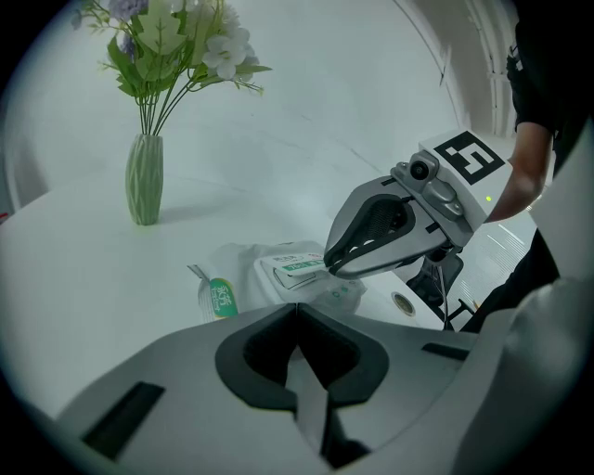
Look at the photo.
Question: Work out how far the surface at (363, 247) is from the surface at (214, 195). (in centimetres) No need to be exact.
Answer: 40

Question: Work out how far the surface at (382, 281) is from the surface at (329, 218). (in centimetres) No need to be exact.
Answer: 39

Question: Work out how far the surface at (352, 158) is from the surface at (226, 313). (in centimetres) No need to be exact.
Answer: 71

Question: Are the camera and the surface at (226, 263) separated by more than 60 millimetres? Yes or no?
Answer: Yes

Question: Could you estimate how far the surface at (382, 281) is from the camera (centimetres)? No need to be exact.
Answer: 30

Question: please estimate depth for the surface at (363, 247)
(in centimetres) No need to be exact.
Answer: 11

